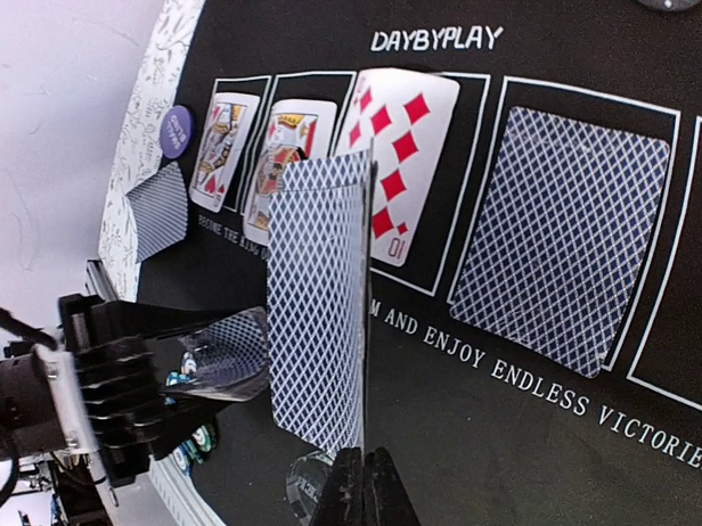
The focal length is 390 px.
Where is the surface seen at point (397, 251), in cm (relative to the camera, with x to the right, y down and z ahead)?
(2.0, -0.5, 16.7)

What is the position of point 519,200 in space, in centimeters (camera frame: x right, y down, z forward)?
(6.2, -2.3, 13.4)

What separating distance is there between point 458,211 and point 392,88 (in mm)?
64

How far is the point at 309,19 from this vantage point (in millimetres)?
213

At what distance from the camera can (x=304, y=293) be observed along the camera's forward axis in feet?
0.333

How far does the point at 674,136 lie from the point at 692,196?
2.2 centimetres

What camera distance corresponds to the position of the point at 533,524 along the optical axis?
121 millimetres

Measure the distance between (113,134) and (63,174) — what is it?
0.338 feet

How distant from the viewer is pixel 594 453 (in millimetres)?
111

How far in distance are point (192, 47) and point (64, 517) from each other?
3.690m

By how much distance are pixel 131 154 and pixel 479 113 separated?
0.438 m

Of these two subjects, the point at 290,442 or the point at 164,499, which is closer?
the point at 290,442

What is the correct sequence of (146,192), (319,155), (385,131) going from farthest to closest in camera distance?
(146,192) > (319,155) > (385,131)

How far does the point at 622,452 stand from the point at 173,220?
323mm

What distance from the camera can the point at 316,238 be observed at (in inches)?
3.81

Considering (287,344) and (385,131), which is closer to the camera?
(287,344)

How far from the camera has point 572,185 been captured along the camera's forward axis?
0.120m

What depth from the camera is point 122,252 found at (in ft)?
1.394

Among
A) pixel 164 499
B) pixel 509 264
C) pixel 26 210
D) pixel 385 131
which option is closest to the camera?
pixel 509 264

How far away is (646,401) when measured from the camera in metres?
0.101

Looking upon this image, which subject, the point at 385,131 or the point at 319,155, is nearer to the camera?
the point at 385,131

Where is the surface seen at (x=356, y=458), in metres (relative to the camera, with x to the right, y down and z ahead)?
(0.001, 0.046, 0.084)

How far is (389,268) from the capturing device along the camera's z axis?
6.79 inches
